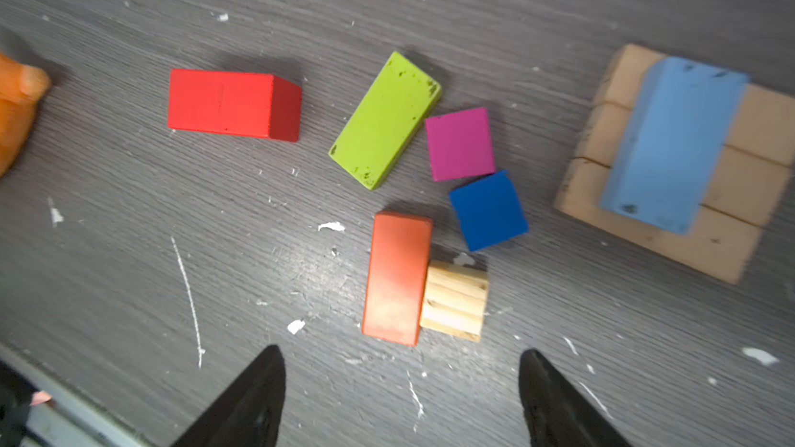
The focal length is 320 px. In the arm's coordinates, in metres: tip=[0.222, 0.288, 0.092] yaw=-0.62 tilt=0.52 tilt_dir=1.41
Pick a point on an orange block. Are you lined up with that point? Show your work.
Orange block: at (400, 244)
Spot straight below the gripper: (435, 287)
Gap right in the image ~ -0.017 m
Gap up in the image ~ 0.020 m
Image right, in the arm's axes = (cos(yaw), sin(yaw)) = (cos(-0.62), sin(-0.62)) = (0.814, -0.581)
Image up, in the arm's axes = (-sin(yaw), cos(yaw)) = (0.581, 0.814)
Move = gap right * image right + gap up * image up = -0.017 * (0.814, -0.581) + 0.020 * (0.581, 0.814) = (-0.002, 0.026) m
New position = tip + move = (0.222, 0.288) + (-0.002, 0.026) = (0.220, 0.314) m
Distance to move = sqrt((-0.002)**2 + 0.026**2) = 0.026 m
Lined up (within 0.02 m)? 0.026 >= 0.02, so no
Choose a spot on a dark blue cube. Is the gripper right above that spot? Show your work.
Dark blue cube: at (487, 205)
Spot straight below the gripper: (435, 287)
Gap right in the image ~ 0.025 m
Gap up in the image ~ 0.039 m
Image right, in the arm's axes = (cos(yaw), sin(yaw)) = (cos(-0.62), sin(-0.62)) = (0.814, -0.581)
Image up, in the arm's axes = (-sin(yaw), cos(yaw)) = (0.581, 0.814)
Move = gap right * image right + gap up * image up = 0.025 * (0.814, -0.581) + 0.039 * (0.581, 0.814) = (0.043, 0.017) m
New position = tip + move = (0.222, 0.288) + (0.043, 0.017) = (0.265, 0.305) m
Distance to move = sqrt(0.043**2 + 0.017**2) = 0.046 m
Lined up (within 0.02 m)? 0.046 >= 0.02, so no
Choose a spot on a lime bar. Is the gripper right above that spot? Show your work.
Lime bar: at (404, 92)
Spot straight below the gripper: (435, 287)
Gap right in the image ~ -0.015 m
Gap up in the image ~ 0.090 m
Image right, in the arm's axes = (cos(yaw), sin(yaw)) = (cos(-0.62), sin(-0.62)) = (0.814, -0.581)
Image up, in the arm's axes = (-sin(yaw), cos(yaw)) = (0.581, 0.814)
Move = gap right * image right + gap up * image up = -0.015 * (0.814, -0.581) + 0.090 * (0.581, 0.814) = (0.040, 0.082) m
New position = tip + move = (0.222, 0.288) + (0.040, 0.082) = (0.262, 0.370) m
Distance to move = sqrt(0.040**2 + 0.082**2) = 0.091 m
Lined up (within 0.02 m)? 0.091 >= 0.02, so no
